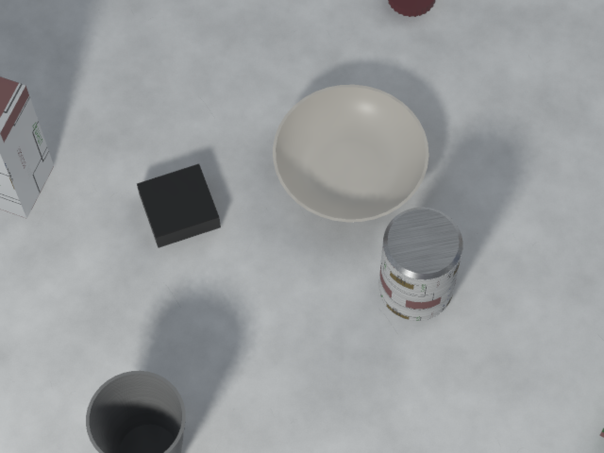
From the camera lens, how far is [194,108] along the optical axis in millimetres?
1541

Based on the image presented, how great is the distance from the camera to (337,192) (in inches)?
58.76

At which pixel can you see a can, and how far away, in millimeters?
(419, 263), 1342 millimeters

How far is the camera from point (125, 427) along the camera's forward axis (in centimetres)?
137.4

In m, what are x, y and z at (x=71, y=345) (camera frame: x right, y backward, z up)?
(-0.225, -1.428, -0.117)

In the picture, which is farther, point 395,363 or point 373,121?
point 373,121

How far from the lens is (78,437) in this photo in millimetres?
1388

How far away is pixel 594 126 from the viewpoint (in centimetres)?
152.7

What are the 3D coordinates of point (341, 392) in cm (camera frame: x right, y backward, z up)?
(3.8, -140.5, -15.9)

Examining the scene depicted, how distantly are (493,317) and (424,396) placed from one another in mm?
108

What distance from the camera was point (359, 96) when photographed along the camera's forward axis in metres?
1.516

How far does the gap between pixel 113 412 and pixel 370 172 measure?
0.370 metres

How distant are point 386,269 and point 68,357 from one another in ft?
1.059

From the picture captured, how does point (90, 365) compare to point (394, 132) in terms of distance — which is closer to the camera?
point (90, 365)

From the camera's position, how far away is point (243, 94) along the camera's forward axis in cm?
154.8

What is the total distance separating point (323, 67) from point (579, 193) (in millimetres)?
302

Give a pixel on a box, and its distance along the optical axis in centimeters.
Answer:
(178, 206), 146.4 centimeters

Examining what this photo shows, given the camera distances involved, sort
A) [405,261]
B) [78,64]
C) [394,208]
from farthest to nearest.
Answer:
[78,64], [394,208], [405,261]

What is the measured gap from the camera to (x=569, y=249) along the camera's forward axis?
4.814 feet
